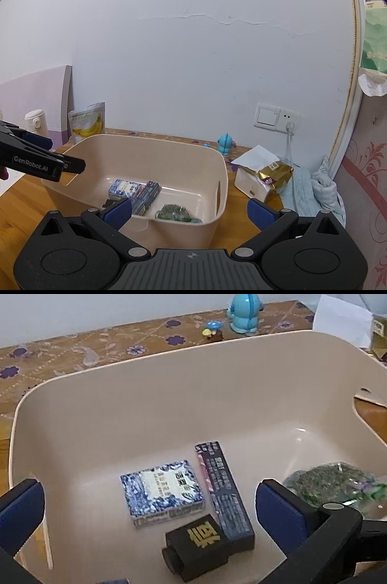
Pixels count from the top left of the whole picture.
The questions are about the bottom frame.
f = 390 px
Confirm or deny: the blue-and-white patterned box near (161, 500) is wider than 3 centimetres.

Yes.

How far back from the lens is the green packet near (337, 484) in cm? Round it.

The z-distance from the camera to the green packet near (337, 484) is 28 centimetres.

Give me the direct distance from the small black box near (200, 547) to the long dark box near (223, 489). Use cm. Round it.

The vector from the small black box near (200, 547) to the long dark box near (223, 489) has a length of 7 centimetres.

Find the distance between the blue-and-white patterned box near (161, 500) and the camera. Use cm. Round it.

Relative to the camera, the blue-and-white patterned box near (161, 500) sits at a depth of 32 centimetres.

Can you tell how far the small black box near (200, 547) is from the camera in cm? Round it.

From the viewpoint of this photo, the small black box near (200, 547) is 27 centimetres away.

